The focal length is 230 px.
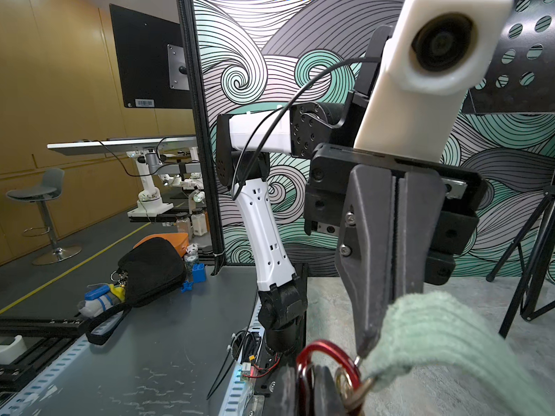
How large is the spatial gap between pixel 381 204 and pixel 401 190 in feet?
0.047

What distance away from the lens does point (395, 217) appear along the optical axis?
0.338 ft

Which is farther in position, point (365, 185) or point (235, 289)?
point (235, 289)

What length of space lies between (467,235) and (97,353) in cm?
68.0

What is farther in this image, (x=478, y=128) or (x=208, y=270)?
(x=208, y=270)

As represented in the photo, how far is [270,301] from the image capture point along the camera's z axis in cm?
42.7

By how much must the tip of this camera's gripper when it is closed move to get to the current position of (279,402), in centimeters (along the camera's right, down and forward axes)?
(-1.0, 0.1, -2.9)

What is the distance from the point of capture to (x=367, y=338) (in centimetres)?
7.9

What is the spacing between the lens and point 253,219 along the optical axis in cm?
44.0

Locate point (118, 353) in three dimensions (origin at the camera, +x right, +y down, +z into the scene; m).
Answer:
(-0.326, 0.281, 0.523)

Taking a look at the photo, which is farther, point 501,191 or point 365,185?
point 501,191

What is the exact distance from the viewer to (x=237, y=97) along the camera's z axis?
697mm

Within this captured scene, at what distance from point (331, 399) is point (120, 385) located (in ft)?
1.829

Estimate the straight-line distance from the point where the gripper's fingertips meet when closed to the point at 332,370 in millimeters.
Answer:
148

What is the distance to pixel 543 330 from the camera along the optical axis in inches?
17.92

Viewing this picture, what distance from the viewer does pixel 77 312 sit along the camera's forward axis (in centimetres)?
63.2

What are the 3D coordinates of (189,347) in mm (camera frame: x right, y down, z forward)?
(-180, 272, 513)

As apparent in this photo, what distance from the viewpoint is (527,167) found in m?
0.581

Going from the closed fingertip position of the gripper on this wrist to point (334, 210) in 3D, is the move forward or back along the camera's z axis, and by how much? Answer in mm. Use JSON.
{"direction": "forward", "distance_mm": 53}

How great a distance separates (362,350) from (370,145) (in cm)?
9.6

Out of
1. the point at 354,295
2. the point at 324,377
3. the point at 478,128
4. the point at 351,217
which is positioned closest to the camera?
the point at 324,377

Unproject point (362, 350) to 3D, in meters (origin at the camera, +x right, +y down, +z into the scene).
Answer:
(0.030, 0.047, 0.080)

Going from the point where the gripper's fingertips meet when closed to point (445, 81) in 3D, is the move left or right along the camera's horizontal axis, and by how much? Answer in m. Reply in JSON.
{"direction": "right", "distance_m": 0.058}

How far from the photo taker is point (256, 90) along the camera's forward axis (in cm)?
68.1

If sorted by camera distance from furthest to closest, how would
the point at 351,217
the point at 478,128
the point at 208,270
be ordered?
the point at 208,270 > the point at 478,128 > the point at 351,217

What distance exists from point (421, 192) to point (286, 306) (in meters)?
0.366

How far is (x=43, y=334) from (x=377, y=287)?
31.81 inches
